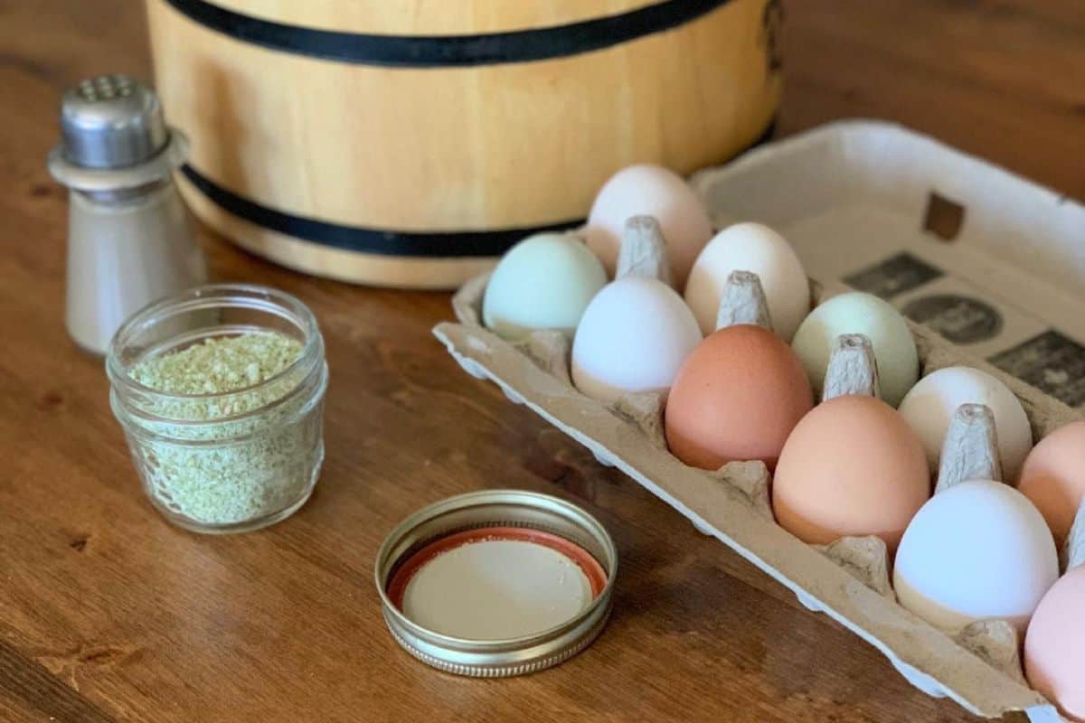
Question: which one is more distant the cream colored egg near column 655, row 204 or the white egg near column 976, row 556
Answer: cream colored egg

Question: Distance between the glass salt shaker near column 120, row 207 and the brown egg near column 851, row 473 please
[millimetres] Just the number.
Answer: 278

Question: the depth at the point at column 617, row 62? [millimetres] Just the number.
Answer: 781

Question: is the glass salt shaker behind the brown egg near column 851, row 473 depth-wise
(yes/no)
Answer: Yes.

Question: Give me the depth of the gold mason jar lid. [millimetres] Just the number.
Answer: 702

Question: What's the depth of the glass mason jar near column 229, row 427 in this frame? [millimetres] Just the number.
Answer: 690

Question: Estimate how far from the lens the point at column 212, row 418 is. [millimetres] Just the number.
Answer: 688

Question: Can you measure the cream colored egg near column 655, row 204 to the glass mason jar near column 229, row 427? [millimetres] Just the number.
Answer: 169

